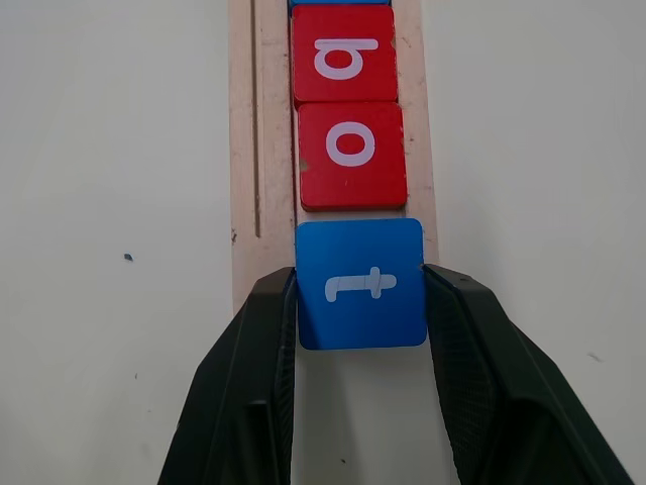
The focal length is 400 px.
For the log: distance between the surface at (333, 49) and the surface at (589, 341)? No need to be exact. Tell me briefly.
0.12 m
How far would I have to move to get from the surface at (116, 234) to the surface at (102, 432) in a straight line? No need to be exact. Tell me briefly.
About 0.06 m, straight-line.
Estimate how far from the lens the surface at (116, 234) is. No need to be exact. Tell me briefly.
Around 0.12 m.
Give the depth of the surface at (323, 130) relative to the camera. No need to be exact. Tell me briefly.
0.11 m.
